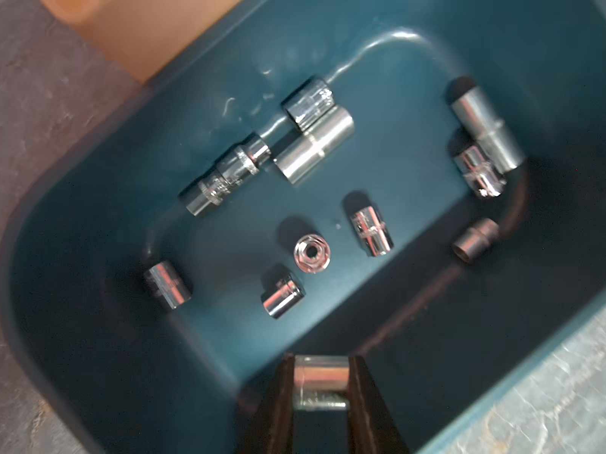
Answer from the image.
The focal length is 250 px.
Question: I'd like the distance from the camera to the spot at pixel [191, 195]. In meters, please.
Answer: 0.149 m

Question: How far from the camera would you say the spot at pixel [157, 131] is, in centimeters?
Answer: 10.5 cm

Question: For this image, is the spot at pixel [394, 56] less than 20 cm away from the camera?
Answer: Yes

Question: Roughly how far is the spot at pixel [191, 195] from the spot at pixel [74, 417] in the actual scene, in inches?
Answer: 3.9 in

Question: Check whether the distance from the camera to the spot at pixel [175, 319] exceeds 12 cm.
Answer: Yes

